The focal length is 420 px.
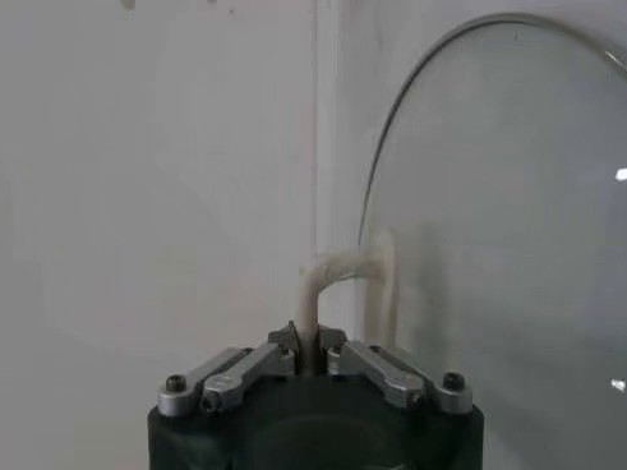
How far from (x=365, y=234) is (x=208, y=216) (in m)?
0.289

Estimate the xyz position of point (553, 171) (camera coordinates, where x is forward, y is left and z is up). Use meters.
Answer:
(0.149, -0.082, 0.022)

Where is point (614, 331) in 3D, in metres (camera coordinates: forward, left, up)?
(0.125, -0.085, -0.027)

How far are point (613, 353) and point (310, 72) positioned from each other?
1.822 feet

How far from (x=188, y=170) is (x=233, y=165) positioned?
0.207 feet

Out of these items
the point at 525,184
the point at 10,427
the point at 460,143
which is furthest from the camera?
the point at 10,427

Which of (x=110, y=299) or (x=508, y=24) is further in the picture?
(x=110, y=299)

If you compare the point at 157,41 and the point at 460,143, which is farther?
the point at 157,41

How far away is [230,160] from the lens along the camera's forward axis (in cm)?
59.0

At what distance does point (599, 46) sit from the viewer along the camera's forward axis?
0.422 ft

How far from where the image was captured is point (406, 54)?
279mm

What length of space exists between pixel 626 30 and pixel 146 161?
1.799ft

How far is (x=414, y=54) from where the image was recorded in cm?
26.5

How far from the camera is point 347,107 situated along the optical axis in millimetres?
428

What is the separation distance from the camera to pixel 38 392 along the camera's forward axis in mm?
543

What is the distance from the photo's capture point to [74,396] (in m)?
0.553

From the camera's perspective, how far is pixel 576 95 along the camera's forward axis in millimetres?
139
